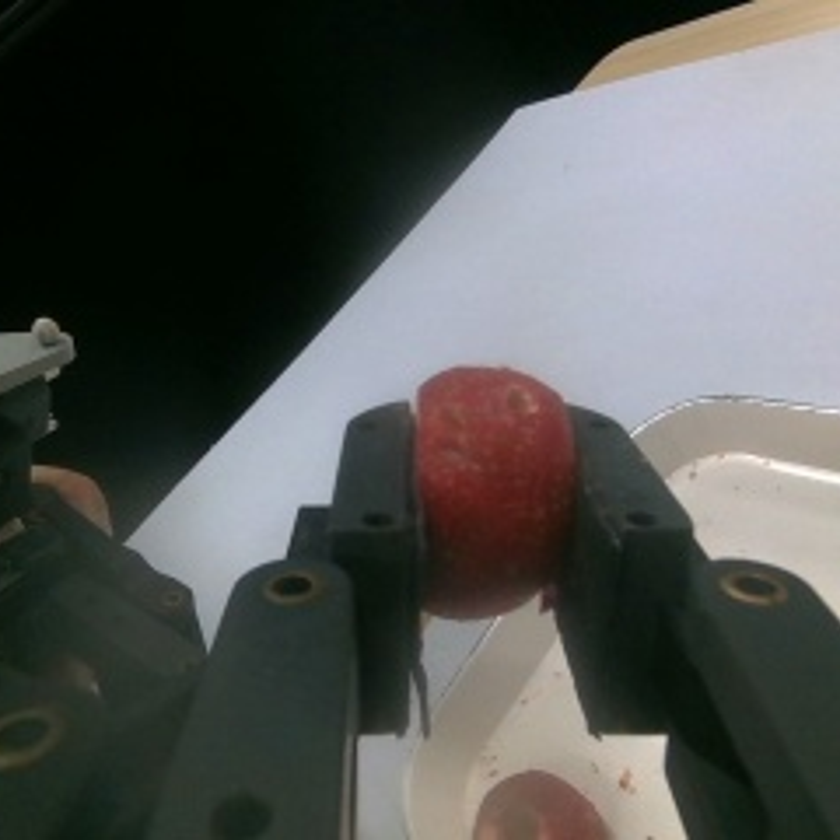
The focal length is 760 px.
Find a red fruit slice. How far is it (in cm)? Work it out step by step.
Location: (495, 432)
Edges: (497, 369), (497, 614)
Size in the image = 614 − 369 = 245 px
Actual size ≈ 3.0 cm
Depth = focal length × actual size ÷ size in the image = 760 × 3.0 ÷ 245 = 9.3 cm
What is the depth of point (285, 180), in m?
1.025
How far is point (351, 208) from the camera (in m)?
1.055
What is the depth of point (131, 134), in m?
0.971
